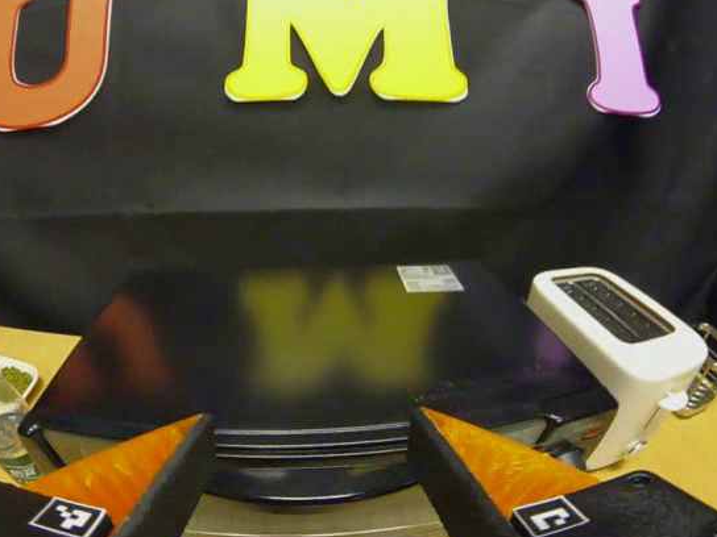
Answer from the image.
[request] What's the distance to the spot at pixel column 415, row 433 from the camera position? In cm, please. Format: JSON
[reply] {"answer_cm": 14.2}
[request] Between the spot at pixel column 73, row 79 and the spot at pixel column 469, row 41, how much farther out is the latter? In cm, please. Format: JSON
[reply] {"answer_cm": 8.4}
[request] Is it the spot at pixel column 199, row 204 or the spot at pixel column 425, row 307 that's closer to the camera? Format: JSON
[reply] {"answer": "spot at pixel column 425, row 307"}
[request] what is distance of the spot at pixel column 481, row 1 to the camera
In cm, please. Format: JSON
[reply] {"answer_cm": 49.6}
